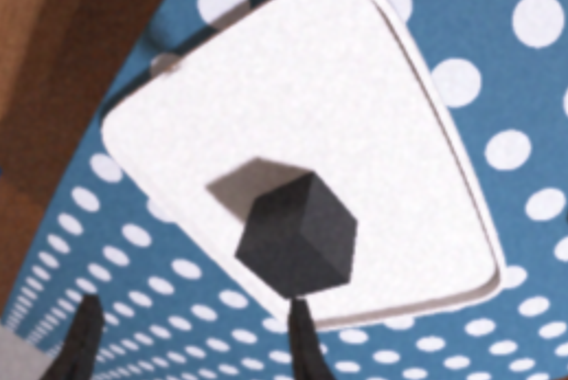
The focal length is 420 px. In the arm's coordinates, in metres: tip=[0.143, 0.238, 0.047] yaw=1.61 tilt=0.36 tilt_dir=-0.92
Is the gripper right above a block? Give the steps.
Block: at (299, 238)
Going straight down, the gripper lands at: (282, 90)
Offset right in the image: about 0.027 m
Offset up in the image: about -0.056 m
Image right, in the arm's axes = (cos(yaw), sin(yaw)) = (cos(1.61), sin(1.61)) = (-0.039, 0.999)
Image up, in the arm's axes = (-sin(yaw), cos(yaw)) = (-0.999, -0.039)
Move = offset right * image right + offset up * image up = 0.027 * (-0.039, 0.999) + (-0.056) * (-0.999, -0.039) = (0.055, 0.029) m
New position = tip + move = (0.143, 0.238) + (0.055, 0.029) = (0.198, 0.267) m
Length of the move = sqrt(0.055^2 + 0.029^2) = 0.062 m
Lined up (within 0.02 m)? 0.062 >= 0.02, so no
